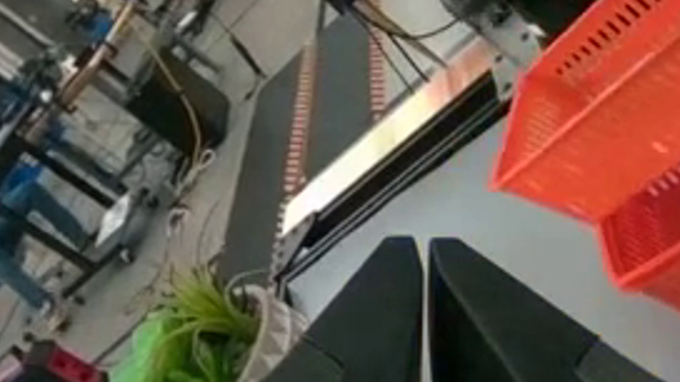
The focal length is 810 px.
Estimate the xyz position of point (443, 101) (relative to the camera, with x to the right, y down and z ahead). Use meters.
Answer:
(0.104, -0.091, 0.805)

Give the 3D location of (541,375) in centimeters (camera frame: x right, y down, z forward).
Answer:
(1.7, 1.5, 6.8)

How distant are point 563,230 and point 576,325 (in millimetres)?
513

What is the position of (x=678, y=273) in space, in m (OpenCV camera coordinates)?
(0.165, 0.039, 0.395)

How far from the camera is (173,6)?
191.64 inches

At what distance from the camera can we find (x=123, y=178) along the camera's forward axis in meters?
4.71

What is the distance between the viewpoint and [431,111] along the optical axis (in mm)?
816

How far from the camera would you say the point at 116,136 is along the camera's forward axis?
186.86 inches

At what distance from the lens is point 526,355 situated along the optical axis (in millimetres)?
72

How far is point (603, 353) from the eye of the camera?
0.07 metres

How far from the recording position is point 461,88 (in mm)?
787

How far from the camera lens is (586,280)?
0.53 m

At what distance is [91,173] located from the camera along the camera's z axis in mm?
4657
